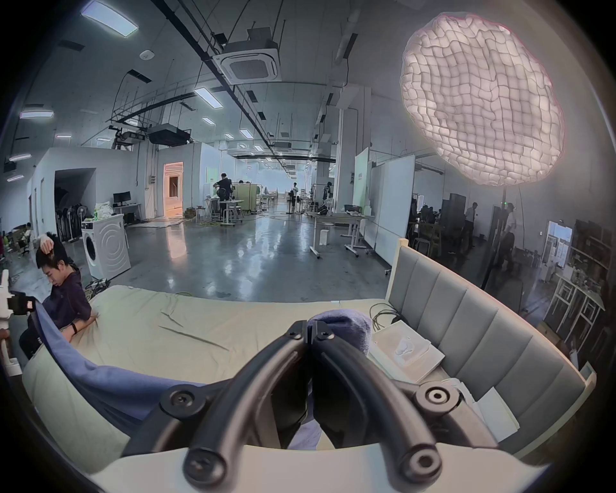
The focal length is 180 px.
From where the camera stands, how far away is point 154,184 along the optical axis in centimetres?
536.4

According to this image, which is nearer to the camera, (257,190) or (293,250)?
(293,250)

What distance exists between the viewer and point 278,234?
4.522 meters

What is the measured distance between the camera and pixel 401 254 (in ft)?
3.037

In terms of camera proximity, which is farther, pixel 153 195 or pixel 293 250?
pixel 153 195

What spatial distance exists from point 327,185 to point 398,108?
4205 millimetres

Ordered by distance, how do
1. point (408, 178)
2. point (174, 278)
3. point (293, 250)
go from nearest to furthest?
point (174, 278) < point (408, 178) < point (293, 250)

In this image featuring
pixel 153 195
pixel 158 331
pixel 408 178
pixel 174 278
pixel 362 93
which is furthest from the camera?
pixel 153 195

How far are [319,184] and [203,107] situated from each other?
5.270 m

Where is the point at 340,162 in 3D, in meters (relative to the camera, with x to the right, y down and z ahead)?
(1.045, -2.692, 5.374)

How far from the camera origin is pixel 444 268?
0.634 m

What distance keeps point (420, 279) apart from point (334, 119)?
6839 mm

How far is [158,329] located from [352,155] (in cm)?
612.6

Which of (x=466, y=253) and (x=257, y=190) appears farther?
(x=257, y=190)

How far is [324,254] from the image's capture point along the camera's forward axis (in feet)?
10.974

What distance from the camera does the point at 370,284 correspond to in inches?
89.36

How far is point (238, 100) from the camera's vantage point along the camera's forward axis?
3970 mm

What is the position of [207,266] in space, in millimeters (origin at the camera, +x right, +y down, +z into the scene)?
(-1513, 293, 2475)

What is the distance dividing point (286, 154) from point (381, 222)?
17.142 feet

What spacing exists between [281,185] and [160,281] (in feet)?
18.454

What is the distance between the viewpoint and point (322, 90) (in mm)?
4604

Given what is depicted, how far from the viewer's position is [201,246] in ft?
10.746

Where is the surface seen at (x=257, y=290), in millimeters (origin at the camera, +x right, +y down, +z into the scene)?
(-561, 496, 1965)
